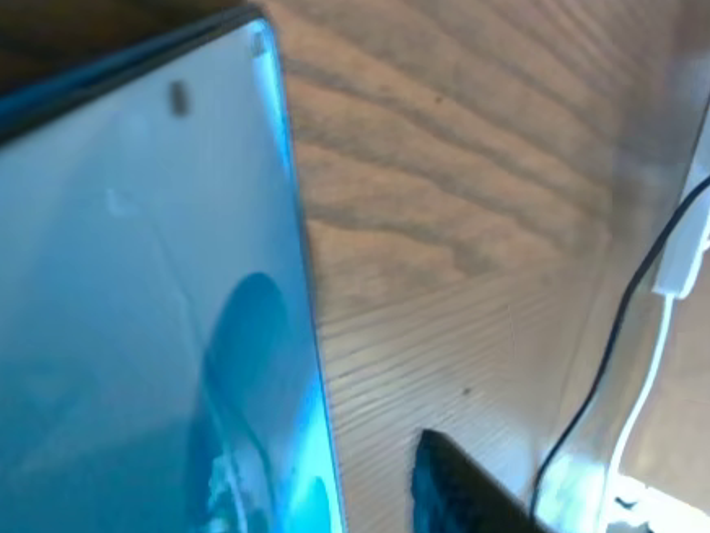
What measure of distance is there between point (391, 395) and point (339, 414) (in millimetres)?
25

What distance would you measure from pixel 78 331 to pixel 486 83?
12.5cm

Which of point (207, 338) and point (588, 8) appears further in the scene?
point (588, 8)

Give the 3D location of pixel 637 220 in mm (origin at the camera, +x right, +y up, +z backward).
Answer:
(184, 30, -364)

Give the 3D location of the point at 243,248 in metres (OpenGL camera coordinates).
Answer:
(-0.019, 0.003, -0.087)

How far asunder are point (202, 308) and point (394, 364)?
81 millimetres

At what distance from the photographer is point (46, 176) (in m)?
0.06

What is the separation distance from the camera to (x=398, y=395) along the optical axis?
6.22 inches

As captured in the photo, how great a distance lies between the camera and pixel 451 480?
0.236 ft

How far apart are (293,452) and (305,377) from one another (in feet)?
0.05

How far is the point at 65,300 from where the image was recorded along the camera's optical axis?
62mm

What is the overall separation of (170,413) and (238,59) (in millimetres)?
55

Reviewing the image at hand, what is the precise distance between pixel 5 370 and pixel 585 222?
0.26 m

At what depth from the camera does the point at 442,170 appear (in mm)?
143

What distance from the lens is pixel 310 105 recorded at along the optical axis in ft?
0.32

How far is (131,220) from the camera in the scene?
6.7cm

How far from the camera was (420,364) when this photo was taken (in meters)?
0.17

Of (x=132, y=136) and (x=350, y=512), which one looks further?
(x=350, y=512)

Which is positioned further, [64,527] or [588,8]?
[588,8]

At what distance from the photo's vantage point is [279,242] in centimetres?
9.5

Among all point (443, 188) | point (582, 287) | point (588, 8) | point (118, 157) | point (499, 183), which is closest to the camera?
point (118, 157)

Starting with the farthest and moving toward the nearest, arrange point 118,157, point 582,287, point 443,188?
point 582,287 → point 443,188 → point 118,157

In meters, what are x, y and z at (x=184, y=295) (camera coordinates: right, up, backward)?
(-0.026, -0.004, -0.077)
